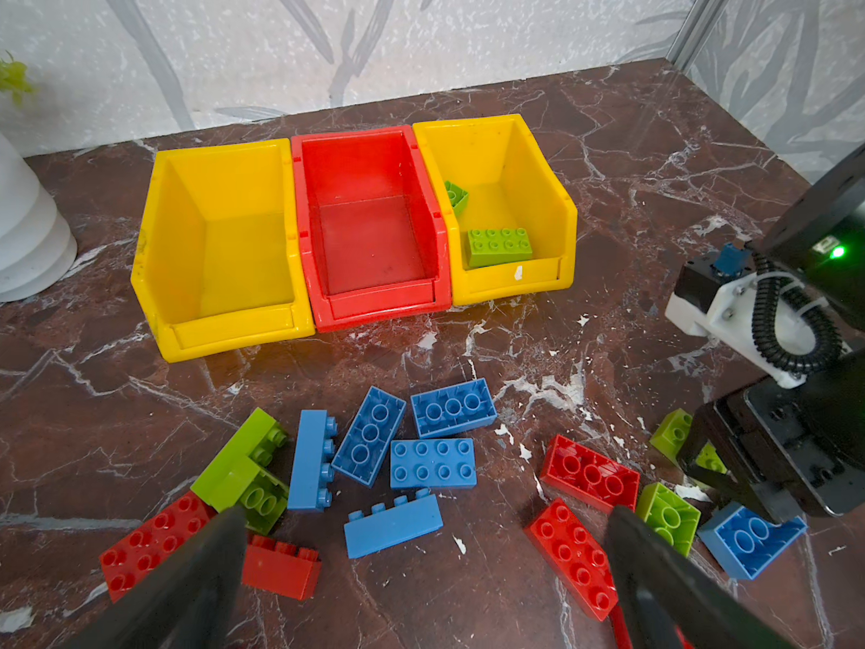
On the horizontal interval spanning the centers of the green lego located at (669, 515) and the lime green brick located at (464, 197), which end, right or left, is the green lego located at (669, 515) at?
right
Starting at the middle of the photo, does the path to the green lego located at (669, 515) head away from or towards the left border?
away from
